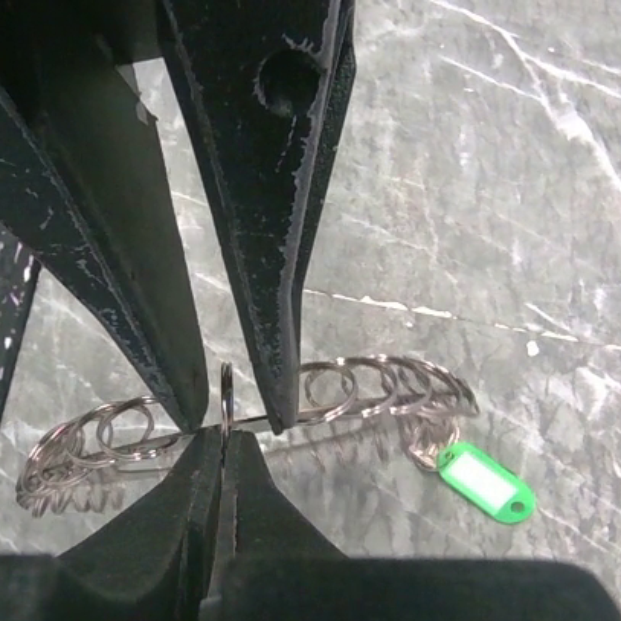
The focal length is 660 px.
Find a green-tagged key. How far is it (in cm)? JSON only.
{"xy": [469, 469], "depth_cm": 31.2}
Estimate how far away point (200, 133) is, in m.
0.085
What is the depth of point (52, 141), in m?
0.088
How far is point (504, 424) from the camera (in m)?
0.323
